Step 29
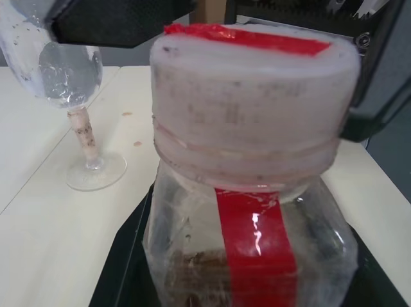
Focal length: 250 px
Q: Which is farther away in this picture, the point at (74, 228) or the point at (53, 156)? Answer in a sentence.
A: The farther one is the point at (53, 156).
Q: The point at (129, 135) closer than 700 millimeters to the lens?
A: yep
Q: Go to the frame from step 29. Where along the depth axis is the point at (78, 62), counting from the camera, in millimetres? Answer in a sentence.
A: The camera is 200 millimeters from the point at (78, 62).
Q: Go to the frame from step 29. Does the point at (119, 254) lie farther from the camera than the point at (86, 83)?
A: nope
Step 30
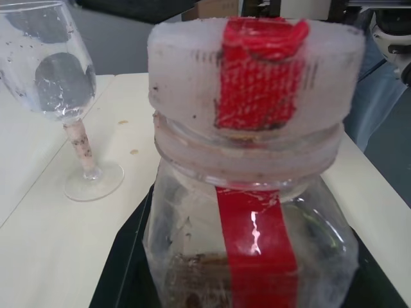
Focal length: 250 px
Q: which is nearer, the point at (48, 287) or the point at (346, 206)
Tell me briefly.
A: The point at (48, 287).
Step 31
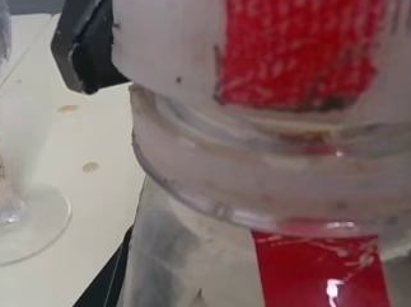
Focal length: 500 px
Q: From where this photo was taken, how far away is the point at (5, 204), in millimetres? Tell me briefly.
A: Roughly 297 millimeters.
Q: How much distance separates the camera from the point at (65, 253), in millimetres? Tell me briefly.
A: 280 millimeters from the camera.
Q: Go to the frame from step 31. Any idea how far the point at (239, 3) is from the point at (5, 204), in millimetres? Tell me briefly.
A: Estimated: 273 millimeters.
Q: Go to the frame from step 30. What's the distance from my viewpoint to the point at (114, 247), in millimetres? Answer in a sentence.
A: Its depth is about 66 millimeters.
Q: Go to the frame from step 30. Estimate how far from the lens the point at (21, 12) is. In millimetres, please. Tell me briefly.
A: About 170 millimeters.
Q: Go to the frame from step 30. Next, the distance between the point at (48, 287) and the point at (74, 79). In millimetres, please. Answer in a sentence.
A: My estimate is 169 millimeters.
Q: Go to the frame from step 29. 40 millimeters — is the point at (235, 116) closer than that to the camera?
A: nope
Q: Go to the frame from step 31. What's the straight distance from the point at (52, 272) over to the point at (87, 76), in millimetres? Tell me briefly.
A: approx 224 millimeters
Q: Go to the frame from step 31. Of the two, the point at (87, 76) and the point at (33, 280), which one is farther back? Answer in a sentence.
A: The point at (33, 280) is further away.
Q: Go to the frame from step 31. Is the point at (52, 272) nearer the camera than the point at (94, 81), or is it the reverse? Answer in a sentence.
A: The closer one is the point at (94, 81).
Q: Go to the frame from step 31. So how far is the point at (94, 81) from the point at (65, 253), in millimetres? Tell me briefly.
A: About 229 millimeters.
